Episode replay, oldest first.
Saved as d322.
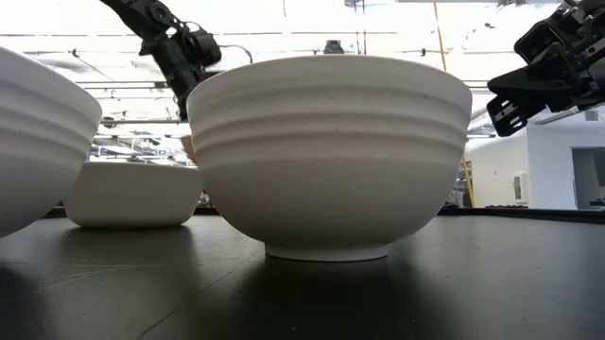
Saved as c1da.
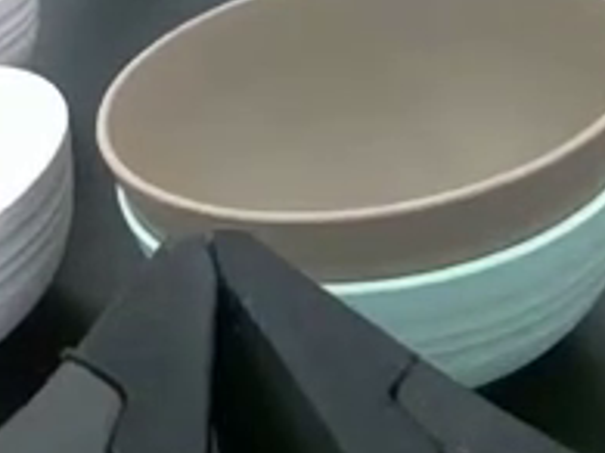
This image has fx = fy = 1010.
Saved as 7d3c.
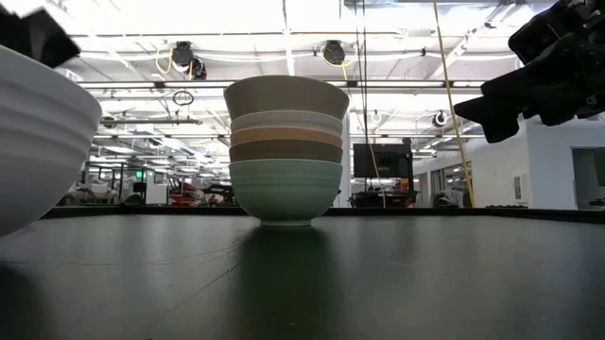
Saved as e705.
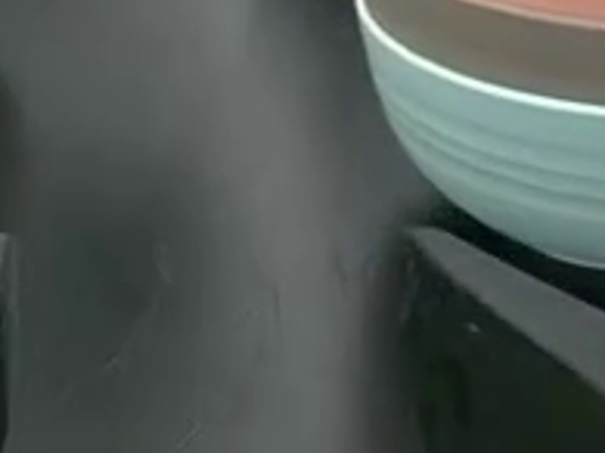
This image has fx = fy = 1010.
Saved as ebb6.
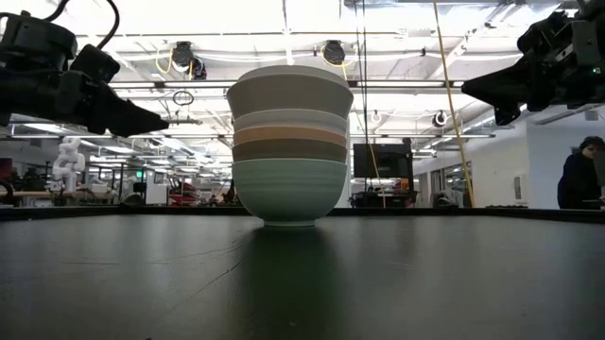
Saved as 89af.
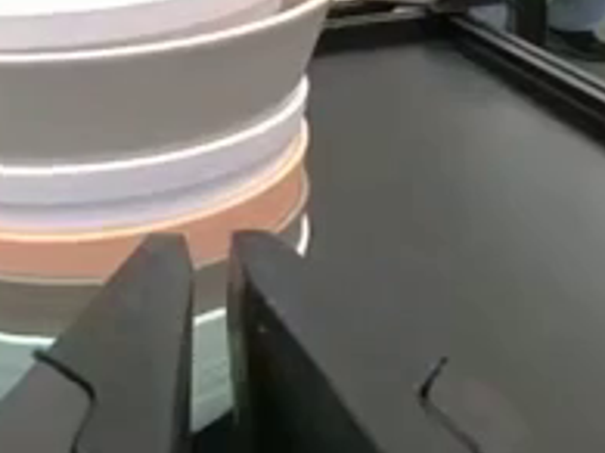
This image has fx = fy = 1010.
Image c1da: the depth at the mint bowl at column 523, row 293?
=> 25.1 cm.
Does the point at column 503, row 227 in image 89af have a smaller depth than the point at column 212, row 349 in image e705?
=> Nope.
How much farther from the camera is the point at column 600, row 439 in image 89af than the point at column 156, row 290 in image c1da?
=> 30.2 cm.
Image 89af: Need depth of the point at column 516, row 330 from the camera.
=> 45.0 cm.
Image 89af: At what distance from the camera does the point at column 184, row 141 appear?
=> 27.8 cm.
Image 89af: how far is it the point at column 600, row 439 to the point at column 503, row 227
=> 15.5 cm.
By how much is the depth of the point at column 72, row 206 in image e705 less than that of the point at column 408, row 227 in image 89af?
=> 17.9 cm.
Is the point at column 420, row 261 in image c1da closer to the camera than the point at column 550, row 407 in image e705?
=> Nope.
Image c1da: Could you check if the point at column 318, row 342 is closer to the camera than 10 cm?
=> Yep.
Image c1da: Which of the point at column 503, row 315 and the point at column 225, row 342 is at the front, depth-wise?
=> The point at column 225, row 342.
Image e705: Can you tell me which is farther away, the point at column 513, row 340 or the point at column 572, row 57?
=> The point at column 572, row 57.
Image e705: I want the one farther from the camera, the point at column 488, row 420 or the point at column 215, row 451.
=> The point at column 215, row 451.
